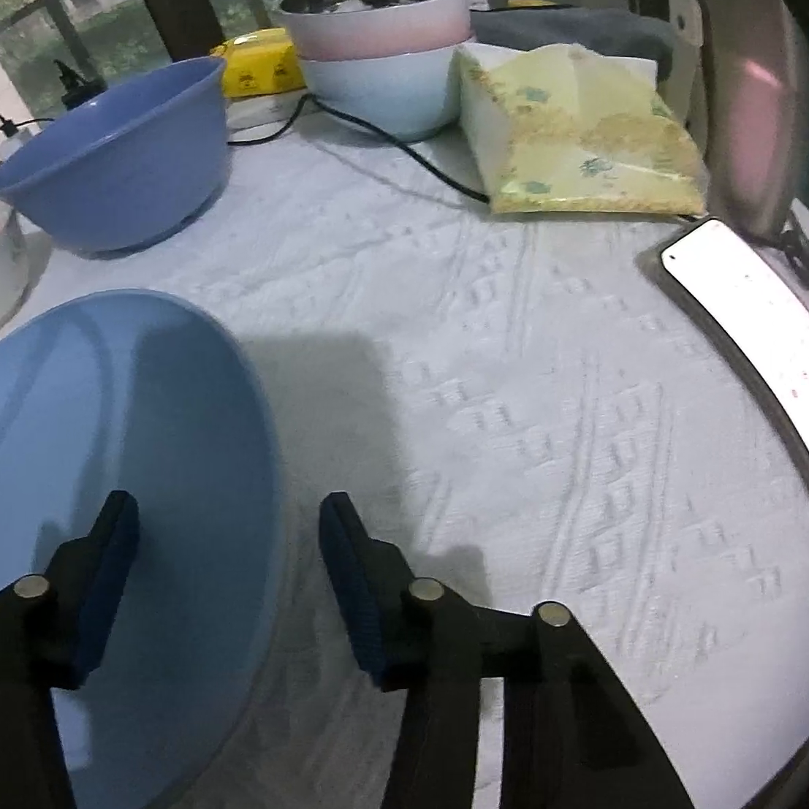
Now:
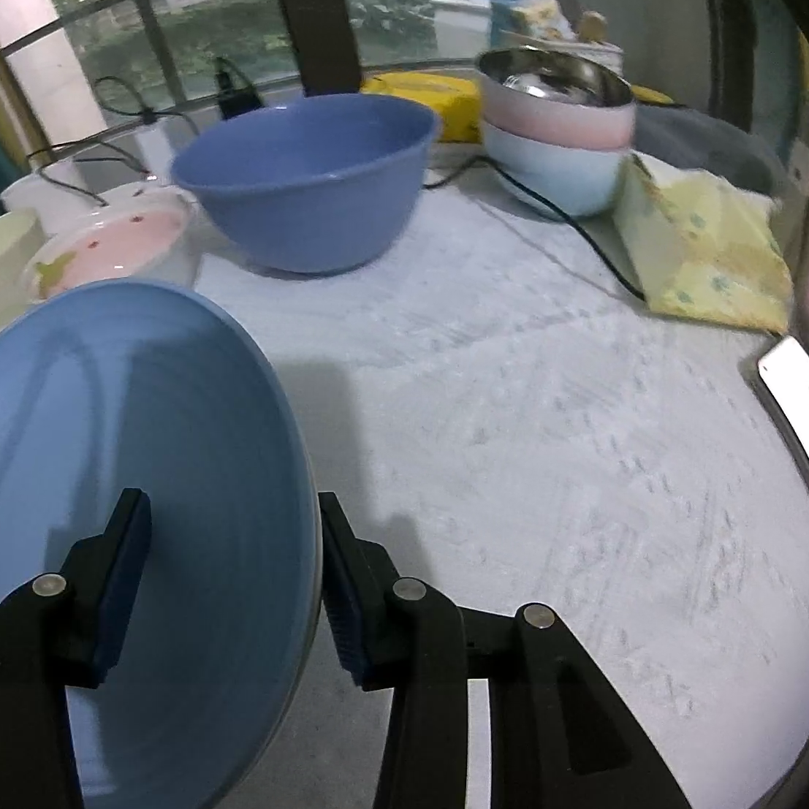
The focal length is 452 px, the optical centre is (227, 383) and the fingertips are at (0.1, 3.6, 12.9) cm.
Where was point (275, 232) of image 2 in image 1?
[78, 213]
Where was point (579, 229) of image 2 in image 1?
[400, 144]
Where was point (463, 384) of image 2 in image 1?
[246, 330]
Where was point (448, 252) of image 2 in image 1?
[266, 200]
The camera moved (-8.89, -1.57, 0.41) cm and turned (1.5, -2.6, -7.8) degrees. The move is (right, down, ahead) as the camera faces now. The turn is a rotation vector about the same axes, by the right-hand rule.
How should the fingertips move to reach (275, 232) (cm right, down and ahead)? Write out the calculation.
In image 1: (78, 213)
Lens distortion: too large to triangulate
Depth: about 22.3 cm
Right of the camera: about 2.5 cm
Down from the camera: about -7.8 cm
From the fingertips = (right, down, depth) - fingertips = (2.5, -7.8, 22.3) - (0.1, 3.6, 12.9) = (2.4, -11.4, 9.4) cm
Between the fingers? no
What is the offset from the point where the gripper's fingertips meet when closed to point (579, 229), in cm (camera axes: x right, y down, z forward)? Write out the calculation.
In image 1: (400, 144)
Lens distortion: too large to triangulate
Depth: about 18.3 cm
Right of the camera: about 19.6 cm
Down from the camera: about -8.6 cm
From the fingertips = (right, down, depth) - fingertips = (19.6, -8.6, 18.3) - (0.1, 3.6, 12.9) = (19.5, -12.2, 5.4) cm
Between the fingers? no
